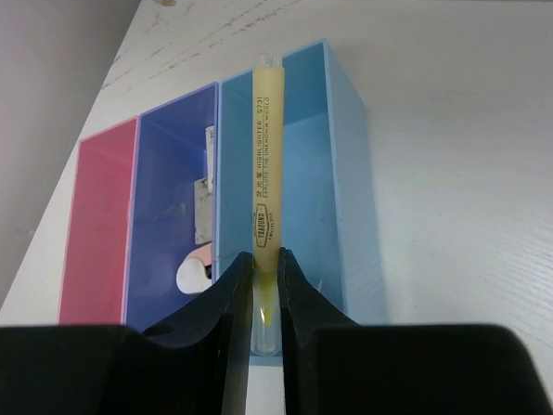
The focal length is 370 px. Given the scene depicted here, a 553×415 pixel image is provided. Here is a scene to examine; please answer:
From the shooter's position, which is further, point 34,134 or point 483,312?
point 34,134

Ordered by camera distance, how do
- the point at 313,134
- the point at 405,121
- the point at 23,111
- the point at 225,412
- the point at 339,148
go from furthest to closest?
the point at 23,111, the point at 313,134, the point at 405,121, the point at 339,148, the point at 225,412

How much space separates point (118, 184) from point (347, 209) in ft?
0.758

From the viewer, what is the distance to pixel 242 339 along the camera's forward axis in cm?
10.0

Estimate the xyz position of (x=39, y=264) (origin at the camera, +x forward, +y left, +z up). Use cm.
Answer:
(43.0, 27.9, -6.7)

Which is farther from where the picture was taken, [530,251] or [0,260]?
[0,260]

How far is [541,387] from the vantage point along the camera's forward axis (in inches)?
1.18

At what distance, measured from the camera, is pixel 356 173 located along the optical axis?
0.204 m

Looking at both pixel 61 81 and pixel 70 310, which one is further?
pixel 61 81

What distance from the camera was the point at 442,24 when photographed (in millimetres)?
244

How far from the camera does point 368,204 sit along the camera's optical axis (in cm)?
22.0

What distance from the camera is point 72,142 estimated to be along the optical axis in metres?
0.519

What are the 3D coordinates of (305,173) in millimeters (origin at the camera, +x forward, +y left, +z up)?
(264, -21, 25)

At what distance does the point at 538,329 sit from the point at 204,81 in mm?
322

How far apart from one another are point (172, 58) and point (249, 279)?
0.344 meters

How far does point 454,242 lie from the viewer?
207 mm

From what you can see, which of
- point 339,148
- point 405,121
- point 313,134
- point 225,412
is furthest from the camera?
point 313,134

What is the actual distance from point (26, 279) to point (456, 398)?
520 millimetres

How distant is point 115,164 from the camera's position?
32.8 cm

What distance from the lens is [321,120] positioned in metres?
0.266

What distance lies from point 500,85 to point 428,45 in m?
0.057

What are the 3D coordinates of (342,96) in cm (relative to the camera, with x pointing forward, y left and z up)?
(20.5, -3.7, 6.2)

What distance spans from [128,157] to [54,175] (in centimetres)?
25.3
